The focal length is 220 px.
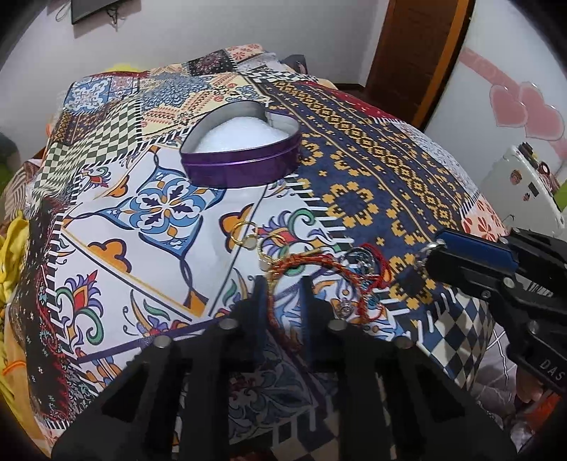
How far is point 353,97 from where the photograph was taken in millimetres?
290

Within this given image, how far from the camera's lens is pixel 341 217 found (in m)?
0.152

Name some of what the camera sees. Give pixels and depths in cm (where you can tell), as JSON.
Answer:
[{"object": "patchwork quilt", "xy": [372, 170], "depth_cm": 18.0}, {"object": "red cord bracelet", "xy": [319, 262]}, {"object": "purple heart-shaped tin", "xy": [241, 156], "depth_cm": 14.7}]

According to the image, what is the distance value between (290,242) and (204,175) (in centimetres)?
8.6

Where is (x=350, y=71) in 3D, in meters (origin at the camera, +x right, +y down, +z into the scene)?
(0.626, -1.494, 1.611)

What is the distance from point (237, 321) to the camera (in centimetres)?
8.0

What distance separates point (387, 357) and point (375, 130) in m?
0.242

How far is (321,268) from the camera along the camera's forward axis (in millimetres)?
132

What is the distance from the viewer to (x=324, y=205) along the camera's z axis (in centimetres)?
15.8

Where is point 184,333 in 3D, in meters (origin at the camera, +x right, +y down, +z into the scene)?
(-0.048, 0.050, 0.088)

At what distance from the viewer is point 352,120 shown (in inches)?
9.12

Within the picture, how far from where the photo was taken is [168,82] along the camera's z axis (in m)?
0.269

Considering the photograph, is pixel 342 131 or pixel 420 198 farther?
pixel 342 131

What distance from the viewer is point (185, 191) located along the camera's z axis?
0.166 m

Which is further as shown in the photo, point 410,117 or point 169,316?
point 410,117

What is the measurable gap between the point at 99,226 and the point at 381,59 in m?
2.217

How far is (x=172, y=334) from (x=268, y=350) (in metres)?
0.048

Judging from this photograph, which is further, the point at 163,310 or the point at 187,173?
the point at 187,173
